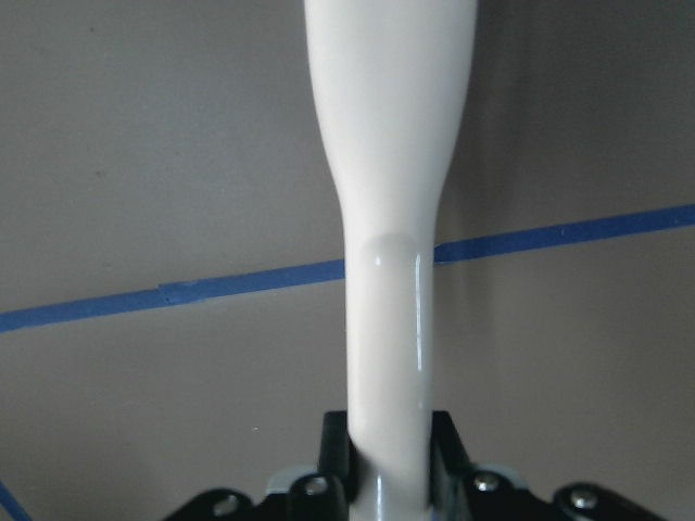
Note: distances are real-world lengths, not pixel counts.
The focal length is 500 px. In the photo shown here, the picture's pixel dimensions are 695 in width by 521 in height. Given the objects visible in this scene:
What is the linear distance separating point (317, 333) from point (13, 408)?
0.160 meters

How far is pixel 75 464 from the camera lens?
27.0 centimetres

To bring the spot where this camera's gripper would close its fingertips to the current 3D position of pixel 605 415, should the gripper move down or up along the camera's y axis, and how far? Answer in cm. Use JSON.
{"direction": "down", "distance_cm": 2.2}

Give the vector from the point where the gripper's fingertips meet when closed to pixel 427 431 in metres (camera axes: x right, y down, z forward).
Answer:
(0.009, -0.012, -0.023)

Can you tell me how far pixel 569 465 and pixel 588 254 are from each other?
0.136 meters

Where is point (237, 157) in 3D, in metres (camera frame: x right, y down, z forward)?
(-0.044, -0.037, 0.188)

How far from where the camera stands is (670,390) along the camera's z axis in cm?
25.4

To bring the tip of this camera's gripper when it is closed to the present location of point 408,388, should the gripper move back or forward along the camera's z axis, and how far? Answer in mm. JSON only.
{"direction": "back", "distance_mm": 28}

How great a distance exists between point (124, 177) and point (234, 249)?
0.162 ft

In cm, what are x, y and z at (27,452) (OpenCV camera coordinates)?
(-17.3, 10.4, 26.5)

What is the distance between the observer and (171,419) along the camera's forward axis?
10.05 inches

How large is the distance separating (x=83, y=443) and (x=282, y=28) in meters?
0.231

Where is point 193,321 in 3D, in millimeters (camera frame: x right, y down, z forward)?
(-72, 29, 225)

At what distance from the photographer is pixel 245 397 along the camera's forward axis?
0.249 metres

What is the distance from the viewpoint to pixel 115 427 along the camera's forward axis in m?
0.257

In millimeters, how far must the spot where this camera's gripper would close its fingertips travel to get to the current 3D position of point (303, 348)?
84

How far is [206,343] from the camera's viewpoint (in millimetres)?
232

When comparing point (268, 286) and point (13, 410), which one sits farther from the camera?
point (13, 410)

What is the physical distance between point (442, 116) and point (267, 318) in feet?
0.441

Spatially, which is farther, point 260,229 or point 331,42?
point 260,229

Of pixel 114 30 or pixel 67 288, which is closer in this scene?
pixel 114 30

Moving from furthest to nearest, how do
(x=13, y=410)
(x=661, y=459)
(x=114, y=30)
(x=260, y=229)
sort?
(x=661, y=459) > (x=13, y=410) > (x=260, y=229) > (x=114, y=30)

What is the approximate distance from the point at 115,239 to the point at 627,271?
0.217m

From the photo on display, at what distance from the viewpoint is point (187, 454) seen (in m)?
0.268

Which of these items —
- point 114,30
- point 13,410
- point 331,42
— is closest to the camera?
point 331,42

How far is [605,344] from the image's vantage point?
9.37 inches

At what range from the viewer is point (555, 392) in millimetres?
252
